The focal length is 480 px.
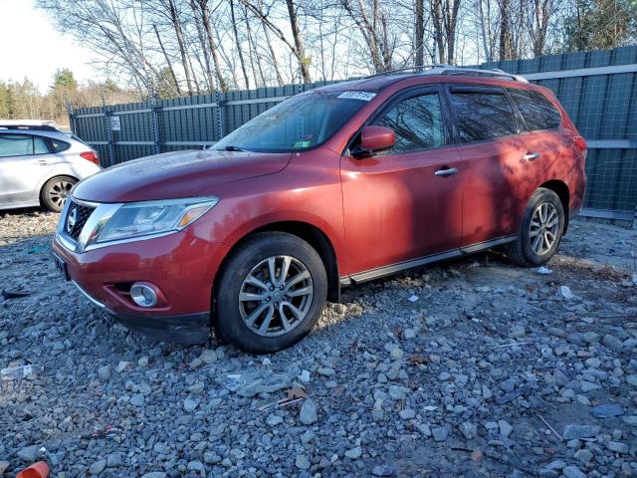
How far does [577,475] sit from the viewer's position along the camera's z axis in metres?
2.04

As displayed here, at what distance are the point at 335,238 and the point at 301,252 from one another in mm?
290

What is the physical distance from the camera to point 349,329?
3.50m

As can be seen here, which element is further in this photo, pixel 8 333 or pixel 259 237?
pixel 8 333

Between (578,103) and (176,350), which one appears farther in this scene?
(578,103)

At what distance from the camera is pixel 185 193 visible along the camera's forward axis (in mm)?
2801

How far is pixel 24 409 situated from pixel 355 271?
7.14ft

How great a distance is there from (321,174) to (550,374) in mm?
1860

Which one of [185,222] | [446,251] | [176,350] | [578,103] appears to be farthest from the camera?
[578,103]

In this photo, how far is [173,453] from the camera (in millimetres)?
2297

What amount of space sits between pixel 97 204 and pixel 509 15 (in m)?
13.7

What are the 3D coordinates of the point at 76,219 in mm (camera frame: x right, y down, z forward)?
(-1600, -128, 3172)

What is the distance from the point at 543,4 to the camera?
44.1 feet

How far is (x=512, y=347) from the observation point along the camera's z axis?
3180 millimetres

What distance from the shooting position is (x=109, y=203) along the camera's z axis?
2.85 m

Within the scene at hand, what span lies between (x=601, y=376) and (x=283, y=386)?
1859mm

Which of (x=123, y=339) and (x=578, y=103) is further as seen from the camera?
(x=578, y=103)

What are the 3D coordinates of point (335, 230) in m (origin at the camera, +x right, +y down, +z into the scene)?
(0.12, -0.06, 3.26)

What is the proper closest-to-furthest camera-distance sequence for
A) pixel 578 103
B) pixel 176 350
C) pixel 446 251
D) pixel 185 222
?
pixel 185 222
pixel 176 350
pixel 446 251
pixel 578 103

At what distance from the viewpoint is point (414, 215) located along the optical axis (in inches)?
144

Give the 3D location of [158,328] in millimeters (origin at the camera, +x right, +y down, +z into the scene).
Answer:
(-946, 527, 2844)

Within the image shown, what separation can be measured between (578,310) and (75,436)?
3522 millimetres

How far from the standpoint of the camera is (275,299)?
3.08 meters
